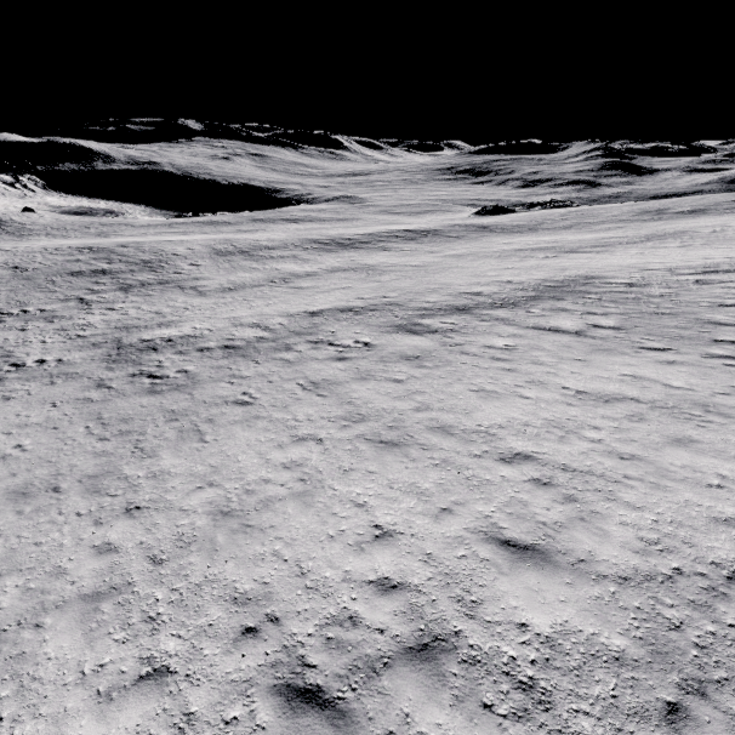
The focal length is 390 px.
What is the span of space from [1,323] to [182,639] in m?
28.9

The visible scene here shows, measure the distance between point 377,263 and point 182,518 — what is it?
32.5 metres

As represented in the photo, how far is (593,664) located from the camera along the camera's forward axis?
17.5ft

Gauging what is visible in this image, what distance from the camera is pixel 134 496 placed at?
946 cm

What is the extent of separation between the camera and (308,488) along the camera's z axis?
29.8 ft

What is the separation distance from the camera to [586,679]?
5172 mm

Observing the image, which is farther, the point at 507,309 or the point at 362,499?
the point at 507,309

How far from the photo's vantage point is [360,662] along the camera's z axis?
18.4ft

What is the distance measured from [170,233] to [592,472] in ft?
250

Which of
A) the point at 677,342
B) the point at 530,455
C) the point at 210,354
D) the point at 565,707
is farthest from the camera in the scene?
the point at 210,354

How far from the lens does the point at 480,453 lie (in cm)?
969

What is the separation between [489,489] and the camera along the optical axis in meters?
8.53

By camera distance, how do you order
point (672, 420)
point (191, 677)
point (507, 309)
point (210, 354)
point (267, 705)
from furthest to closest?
point (507, 309) → point (210, 354) → point (672, 420) → point (191, 677) → point (267, 705)

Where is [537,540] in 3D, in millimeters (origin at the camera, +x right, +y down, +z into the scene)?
(3179, 3213, 7218)

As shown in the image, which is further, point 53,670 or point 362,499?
point 362,499

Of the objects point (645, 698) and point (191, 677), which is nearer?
point (645, 698)

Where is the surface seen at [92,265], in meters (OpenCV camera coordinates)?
(-26.75, -10.02, 38.16)

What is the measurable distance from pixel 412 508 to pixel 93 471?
8658 millimetres

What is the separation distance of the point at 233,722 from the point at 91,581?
412 cm

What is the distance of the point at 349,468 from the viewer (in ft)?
31.4

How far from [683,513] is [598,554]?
2.22 meters

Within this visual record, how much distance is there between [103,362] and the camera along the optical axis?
1861 cm

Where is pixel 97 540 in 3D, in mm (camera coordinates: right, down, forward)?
(-5662, 3626, 8300)
